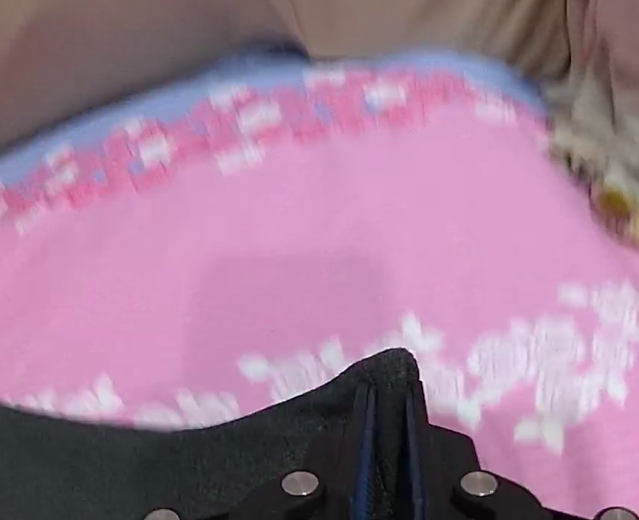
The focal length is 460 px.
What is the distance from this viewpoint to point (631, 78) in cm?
25.2

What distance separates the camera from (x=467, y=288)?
0.651ft

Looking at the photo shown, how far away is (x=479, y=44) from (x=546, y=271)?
0.285 meters

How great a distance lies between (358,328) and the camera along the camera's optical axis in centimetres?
19.5

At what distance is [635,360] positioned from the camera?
5.90 inches

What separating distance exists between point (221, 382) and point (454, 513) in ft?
0.436

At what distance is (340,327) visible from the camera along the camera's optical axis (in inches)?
7.76

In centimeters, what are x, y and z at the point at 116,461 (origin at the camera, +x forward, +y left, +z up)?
(15.9, 8.6, -8.0)

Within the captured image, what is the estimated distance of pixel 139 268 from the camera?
0.831 feet

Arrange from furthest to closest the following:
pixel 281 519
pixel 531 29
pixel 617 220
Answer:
pixel 531 29 → pixel 617 220 → pixel 281 519

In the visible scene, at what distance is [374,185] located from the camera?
26.9 centimetres

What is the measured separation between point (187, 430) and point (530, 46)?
0.430 metres

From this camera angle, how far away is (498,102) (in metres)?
0.325

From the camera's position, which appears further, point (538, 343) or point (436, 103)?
point (436, 103)

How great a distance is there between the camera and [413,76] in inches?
14.36

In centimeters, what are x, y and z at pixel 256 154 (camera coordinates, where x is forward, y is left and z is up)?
(32.3, 4.7, 7.6)

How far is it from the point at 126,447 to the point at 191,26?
39.6 centimetres

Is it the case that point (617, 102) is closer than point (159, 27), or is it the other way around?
point (617, 102)

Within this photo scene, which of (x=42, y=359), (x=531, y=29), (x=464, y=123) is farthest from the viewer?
(x=531, y=29)

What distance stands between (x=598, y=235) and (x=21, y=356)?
0.333 metres

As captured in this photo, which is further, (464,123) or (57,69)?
(57,69)

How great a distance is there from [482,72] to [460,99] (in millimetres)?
77

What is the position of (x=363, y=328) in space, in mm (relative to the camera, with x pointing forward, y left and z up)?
(194, -19, -30)
